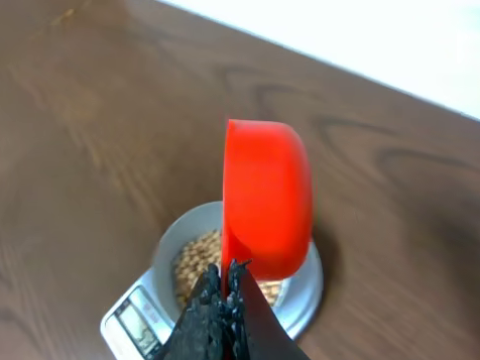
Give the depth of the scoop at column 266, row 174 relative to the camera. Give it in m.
About 0.104 m from the camera.
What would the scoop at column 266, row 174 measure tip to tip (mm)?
Looks like 55 mm.
